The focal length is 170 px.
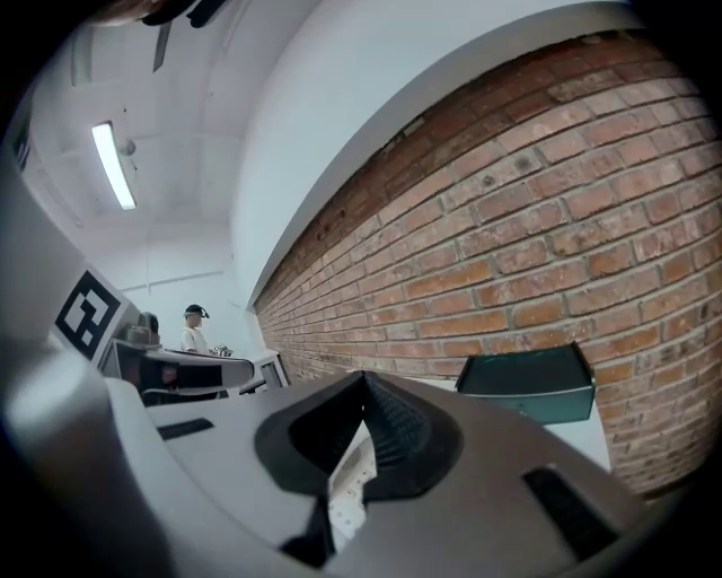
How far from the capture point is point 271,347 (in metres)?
2.050

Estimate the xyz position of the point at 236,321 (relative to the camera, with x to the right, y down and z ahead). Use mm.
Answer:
(-2041, 532, 2356)

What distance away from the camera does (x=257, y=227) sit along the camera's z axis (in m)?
1.024

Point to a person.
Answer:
(195, 330)

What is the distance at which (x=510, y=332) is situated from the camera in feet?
0.991

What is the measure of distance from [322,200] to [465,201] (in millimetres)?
473

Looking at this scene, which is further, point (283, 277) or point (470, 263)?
point (283, 277)

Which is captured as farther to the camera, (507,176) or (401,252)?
(401,252)

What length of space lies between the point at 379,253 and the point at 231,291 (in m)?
2.920

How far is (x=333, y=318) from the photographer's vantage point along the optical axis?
0.792 metres

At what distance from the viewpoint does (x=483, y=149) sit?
0.269m

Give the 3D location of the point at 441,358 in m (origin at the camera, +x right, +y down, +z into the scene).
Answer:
(0.219, 0.196, 0.433)

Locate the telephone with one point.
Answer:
[349,484]

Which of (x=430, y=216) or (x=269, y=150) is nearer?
(x=430, y=216)

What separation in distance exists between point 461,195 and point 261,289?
1.799m

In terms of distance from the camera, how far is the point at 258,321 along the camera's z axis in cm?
237.8

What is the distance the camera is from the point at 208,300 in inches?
85.65

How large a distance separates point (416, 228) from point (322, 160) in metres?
0.344

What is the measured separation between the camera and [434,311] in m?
0.431
